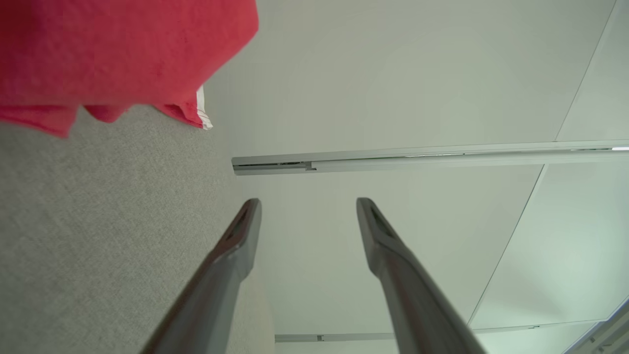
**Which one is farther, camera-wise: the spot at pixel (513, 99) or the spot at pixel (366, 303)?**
The spot at pixel (366, 303) is the farther one.

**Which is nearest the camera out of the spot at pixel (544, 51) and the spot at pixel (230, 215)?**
Going with the spot at pixel (230, 215).

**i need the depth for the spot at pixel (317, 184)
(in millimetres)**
Roughly 815 millimeters from the viewpoint.

